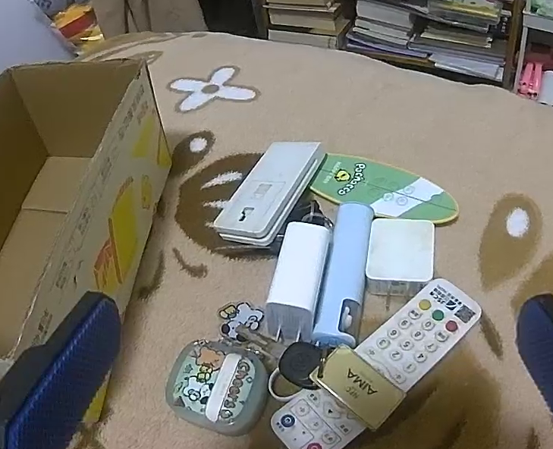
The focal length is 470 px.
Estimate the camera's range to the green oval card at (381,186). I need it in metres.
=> 0.367
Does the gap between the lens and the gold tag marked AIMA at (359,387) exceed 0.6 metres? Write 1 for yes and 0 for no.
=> 0
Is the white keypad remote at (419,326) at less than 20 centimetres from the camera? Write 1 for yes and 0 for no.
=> 0
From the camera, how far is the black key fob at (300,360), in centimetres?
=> 27.1
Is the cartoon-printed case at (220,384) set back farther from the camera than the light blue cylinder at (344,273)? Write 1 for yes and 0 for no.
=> 0
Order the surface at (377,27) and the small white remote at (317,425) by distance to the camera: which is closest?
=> small white remote at (317,425)
